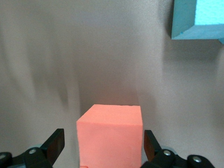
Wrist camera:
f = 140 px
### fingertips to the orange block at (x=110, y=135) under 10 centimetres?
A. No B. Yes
B.

